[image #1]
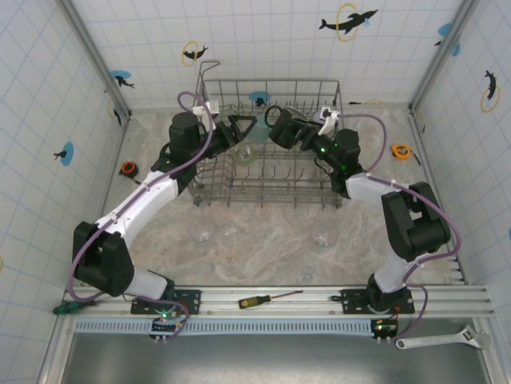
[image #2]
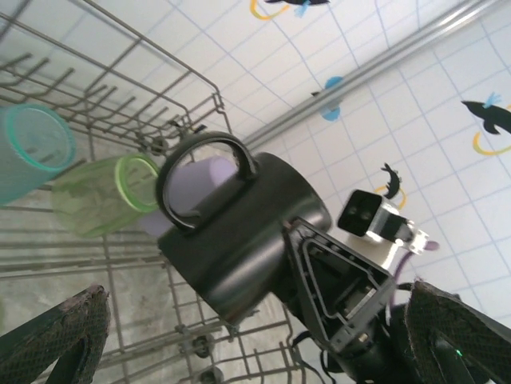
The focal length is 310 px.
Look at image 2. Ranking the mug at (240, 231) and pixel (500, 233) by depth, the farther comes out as pixel (500, 233).
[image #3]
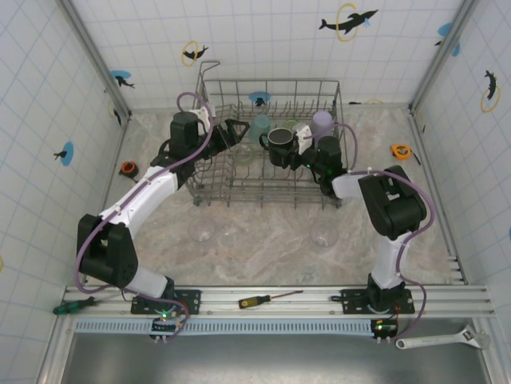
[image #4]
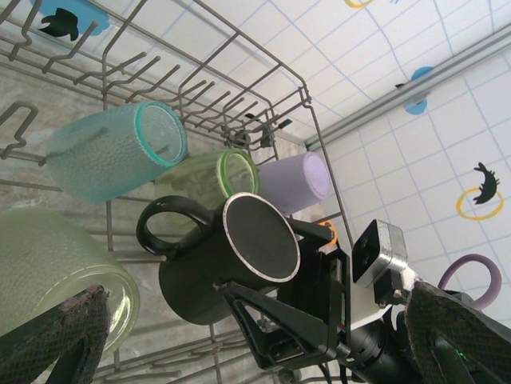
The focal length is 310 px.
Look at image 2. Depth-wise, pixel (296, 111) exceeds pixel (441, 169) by 15 centimeters.
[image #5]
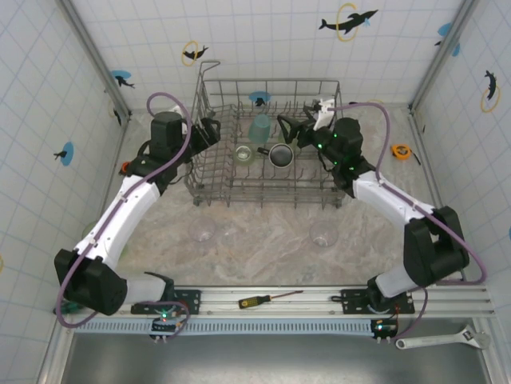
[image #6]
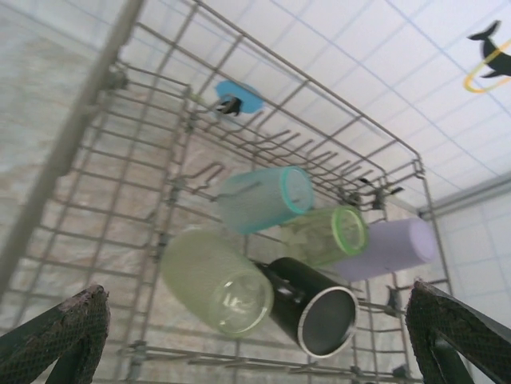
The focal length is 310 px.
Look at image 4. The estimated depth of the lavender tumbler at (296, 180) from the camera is 36 centimeters.
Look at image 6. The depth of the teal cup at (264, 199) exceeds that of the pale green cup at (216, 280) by 9 centimeters.
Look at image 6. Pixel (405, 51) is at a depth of 46 centimeters.
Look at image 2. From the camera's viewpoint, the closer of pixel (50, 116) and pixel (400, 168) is pixel (50, 116).
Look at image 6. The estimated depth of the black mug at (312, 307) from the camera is 31 centimeters.
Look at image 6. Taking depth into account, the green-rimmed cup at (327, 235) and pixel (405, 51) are 30 centimeters apart.
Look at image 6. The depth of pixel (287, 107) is 56 centimeters.
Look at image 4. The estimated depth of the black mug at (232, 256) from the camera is 22 centimeters.
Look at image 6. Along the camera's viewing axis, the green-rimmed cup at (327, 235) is 38 centimeters out.
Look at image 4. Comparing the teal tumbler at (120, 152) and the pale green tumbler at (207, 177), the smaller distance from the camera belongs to the teal tumbler.
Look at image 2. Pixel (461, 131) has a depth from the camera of 64 centimeters.
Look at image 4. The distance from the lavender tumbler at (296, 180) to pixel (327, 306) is 16 centimeters.
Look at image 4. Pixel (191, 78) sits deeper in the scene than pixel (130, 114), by 30 centimeters.
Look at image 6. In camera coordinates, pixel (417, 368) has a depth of 56 centimeters.
